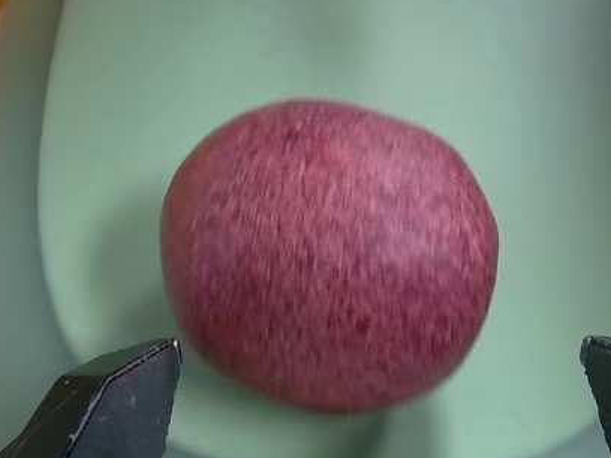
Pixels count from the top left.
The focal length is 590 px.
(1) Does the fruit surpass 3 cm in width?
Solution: yep
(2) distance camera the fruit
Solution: 8.9 cm
